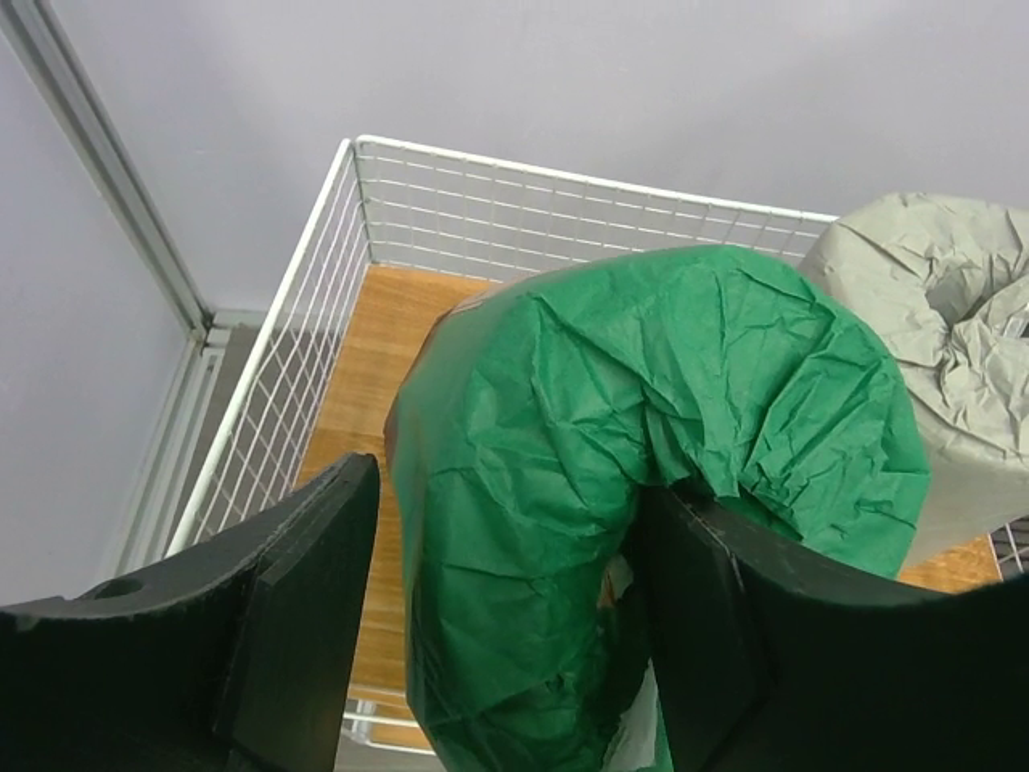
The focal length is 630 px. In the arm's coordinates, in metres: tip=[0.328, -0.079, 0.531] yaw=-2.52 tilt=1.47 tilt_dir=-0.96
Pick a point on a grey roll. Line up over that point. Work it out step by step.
Grey roll: at (951, 306)
Spot straight below the gripper: (501, 466)
Offset right in the picture ≈ 0.130 m
Offset up in the picture ≈ 0.053 m
Picture right, in the arm's axes = (cos(yaw), sin(yaw)) = (cos(-2.52), sin(-2.52)) = (-0.813, -0.582)
Picture up, in the arm's axes = (-sin(yaw), cos(yaw)) = (0.582, -0.813)
Move = offset right * picture right + offset up * picture up = 0.130 * (-0.813, -0.582) + 0.053 * (0.582, -0.813) = (-0.075, -0.119) m
New position = tip + move = (0.328, -0.079) + (-0.075, -0.119) = (0.253, -0.198) m
Distance to move = sqrt((-0.075)^2 + (-0.119)^2) = 0.141 m
Lined up before moving (within 0.02 m)? 0.141 >= 0.02, so no
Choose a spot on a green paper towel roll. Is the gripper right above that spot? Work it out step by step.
Green paper towel roll: at (642, 402)
Spot straight below the gripper: (501, 466)
Offset right in the picture ≈ 0.022 m
Offset up in the picture ≈ -0.007 m (as if seen from straight overhead; perspective puts the point's pixel above the landing spot)
Picture right, in the arm's axes = (cos(yaw), sin(yaw)) = (cos(-2.52), sin(-2.52)) = (-0.813, -0.582)
Picture up, in the arm's axes = (-sin(yaw), cos(yaw)) = (0.582, -0.813)
Move = offset right * picture right + offset up * picture up = 0.022 * (-0.813, -0.582) + (-0.007) * (0.582, -0.813) = (-0.022, -0.007) m
New position = tip + move = (0.328, -0.079) + (-0.022, -0.007) = (0.306, -0.086) m
Distance to move = sqrt((-0.022)^2 + (-0.007)^2) = 0.023 m
Lined up (within 0.02 m)? 0.023 >= 0.02, so no
